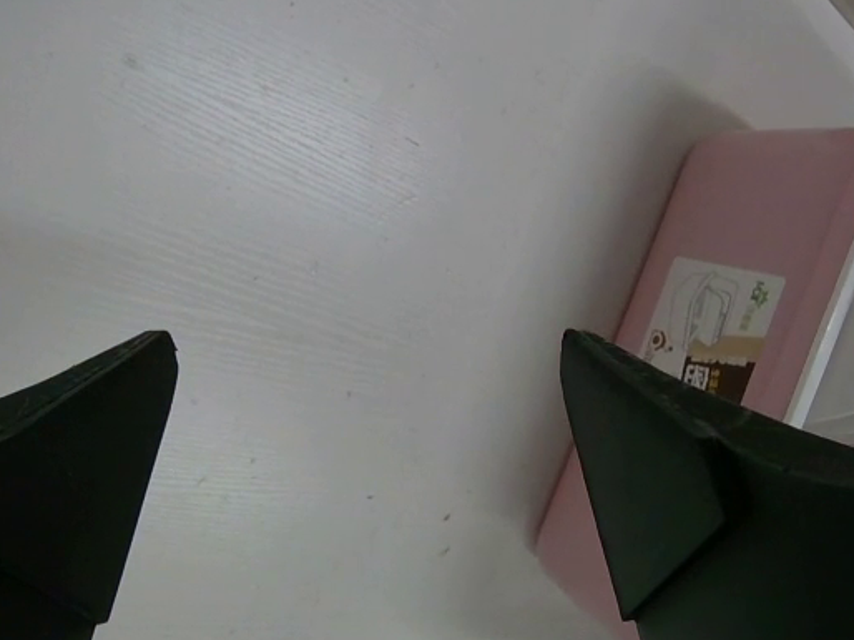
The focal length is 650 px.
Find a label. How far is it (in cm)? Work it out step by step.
Pixel: (713, 313)
Endpoints: (656, 304), (763, 341)
Size in the image = sqrt((763 - 656)**2 + (341 - 304)**2) = 113 px
Actual size ~ 7.5 cm
Depth = focal length * actual size / size in the image = 650 * 7.5 / 113 = 43.1 cm
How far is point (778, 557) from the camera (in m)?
0.07
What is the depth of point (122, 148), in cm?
27.8
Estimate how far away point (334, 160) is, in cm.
33.2
